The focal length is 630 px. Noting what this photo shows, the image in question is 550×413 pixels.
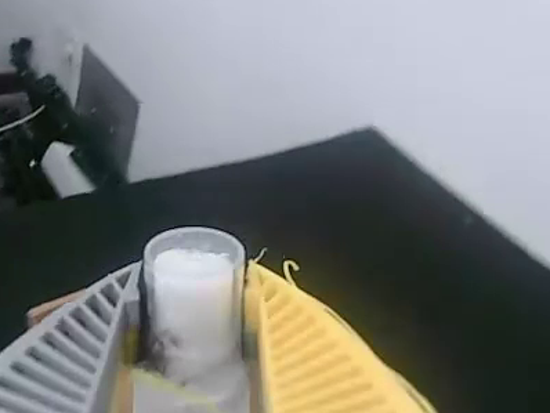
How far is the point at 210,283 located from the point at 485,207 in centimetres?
68.8

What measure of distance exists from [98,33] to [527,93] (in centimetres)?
104.7

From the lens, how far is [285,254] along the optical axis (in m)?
0.625

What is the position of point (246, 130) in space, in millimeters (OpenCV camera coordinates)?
(-49, -131, 1077)

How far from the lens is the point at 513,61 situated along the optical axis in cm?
68.1

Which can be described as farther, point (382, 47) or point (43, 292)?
point (382, 47)

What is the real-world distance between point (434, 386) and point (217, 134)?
70.4 centimetres

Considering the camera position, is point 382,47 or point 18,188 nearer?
point 382,47

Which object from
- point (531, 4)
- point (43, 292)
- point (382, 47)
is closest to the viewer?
point (43, 292)

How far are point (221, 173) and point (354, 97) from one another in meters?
0.263

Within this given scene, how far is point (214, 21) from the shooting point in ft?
3.485

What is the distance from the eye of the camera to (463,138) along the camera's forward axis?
2.470 ft

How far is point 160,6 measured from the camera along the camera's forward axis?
3.878 feet

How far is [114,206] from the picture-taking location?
61.1 cm

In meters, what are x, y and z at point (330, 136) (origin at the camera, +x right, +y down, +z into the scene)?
(0.082, -0.103, 0.921)

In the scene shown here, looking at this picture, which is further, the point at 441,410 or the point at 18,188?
the point at 18,188

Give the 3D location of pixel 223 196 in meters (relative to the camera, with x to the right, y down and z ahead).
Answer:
(-0.055, -0.010, 0.666)

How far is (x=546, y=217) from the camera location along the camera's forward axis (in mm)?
704

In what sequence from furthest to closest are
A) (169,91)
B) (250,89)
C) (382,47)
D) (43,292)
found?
(169,91), (250,89), (382,47), (43,292)

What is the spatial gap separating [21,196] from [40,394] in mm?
1654

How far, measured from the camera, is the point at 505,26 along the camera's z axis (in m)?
0.676

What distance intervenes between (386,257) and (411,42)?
11.10 inches

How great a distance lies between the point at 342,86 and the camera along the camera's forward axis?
0.878 metres
